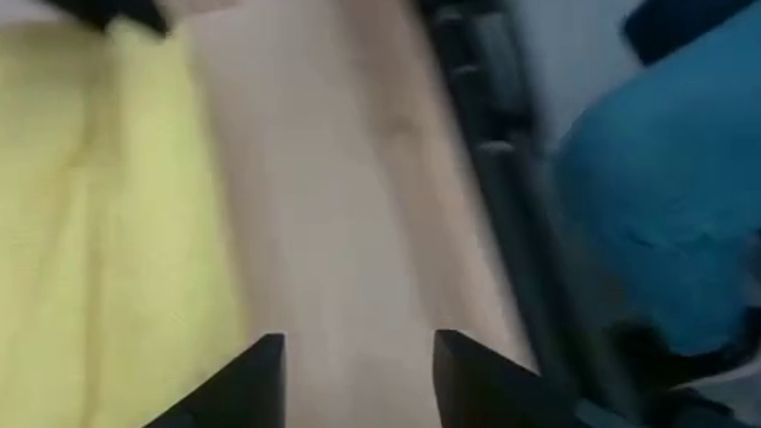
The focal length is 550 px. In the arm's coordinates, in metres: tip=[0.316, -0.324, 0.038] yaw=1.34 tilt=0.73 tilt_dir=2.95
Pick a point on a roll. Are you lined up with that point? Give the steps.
Roll: at (29, 239)
Where the gripper would land if lowered straight down: (349, 388)
Offset right in the picture ≈ -0.092 m
Offset up in the picture ≈ 0.043 m
Picture right, in the arm's axes = (cos(yaw), sin(yaw)) = (cos(1.34), sin(1.34)) = (0.229, 0.973)
Picture up, in the arm's axes = (-sin(yaw), cos(yaw)) = (-0.973, 0.229)
Move = offset right · picture right + offset up · picture up = -0.092 · (0.229, 0.973) + 0.043 · (-0.973, 0.229) = (-0.063, -0.080) m
Target = tip + move = (0.316, -0.324) + (-0.063, -0.080) = (0.253, -0.404) m
Distance to move = √((-0.063)² + (-0.080)²) = 0.102 m
Lined up (within 0.02 m)? 0.102 ≥ 0.02, so no
